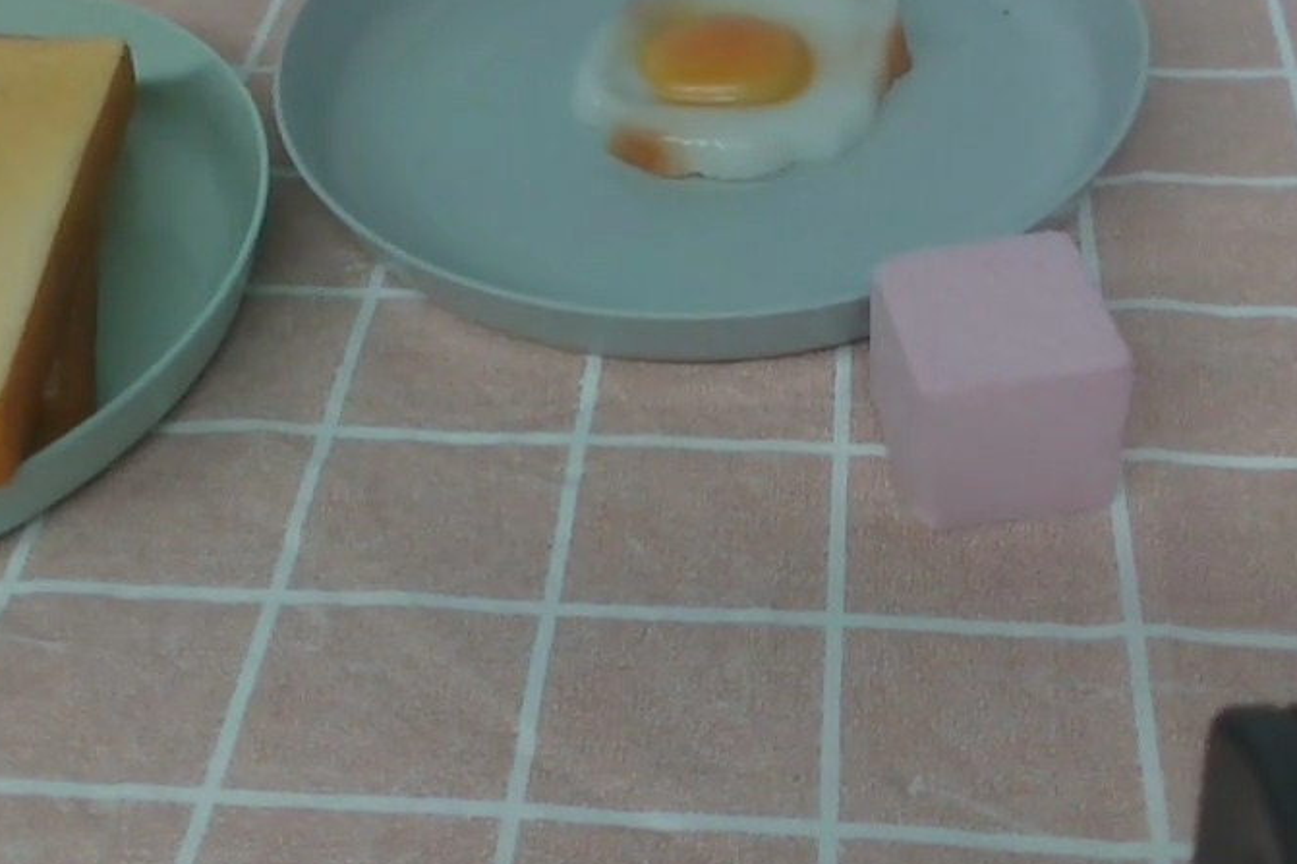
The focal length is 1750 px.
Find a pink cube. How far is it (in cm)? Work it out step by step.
Position in the image: (1000, 364)
Edges: (980, 242), (1021, 519)
Size in the image = sqrt((1021 - 980)^2 + (519 - 242)^2) = 280 px
Physical size ≈ 4.8 cm
Distance = focal length * physical size / size in the image = 1750 * 4.8 / 280 = 30.0 cm
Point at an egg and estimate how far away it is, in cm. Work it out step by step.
Position in the image: (741, 64)
Edges: (574, 115), (906, 39)
Size in the image = sqrt((906 - 574)^2 + (115 - 39)^2) = 341 px
Physical size ≈ 7.7 cm
Distance = focal length * physical size / size in the image = 1750 * 7.7 / 341 = 39.5 cm
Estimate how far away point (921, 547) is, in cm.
29.8
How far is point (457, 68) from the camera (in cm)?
40.6
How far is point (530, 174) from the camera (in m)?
0.375
